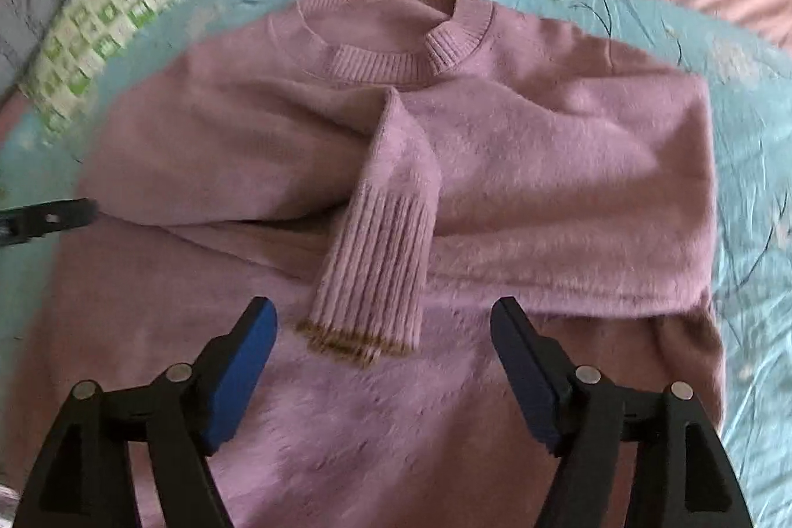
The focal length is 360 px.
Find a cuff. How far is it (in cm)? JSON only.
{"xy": [369, 284], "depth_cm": 14.1}
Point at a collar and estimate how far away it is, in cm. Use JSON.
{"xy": [404, 57], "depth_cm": 23.0}
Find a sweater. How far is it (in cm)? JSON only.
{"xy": [503, 150], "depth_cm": 18.7}
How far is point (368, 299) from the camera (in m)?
0.138
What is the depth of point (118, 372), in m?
0.159
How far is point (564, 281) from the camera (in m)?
0.145
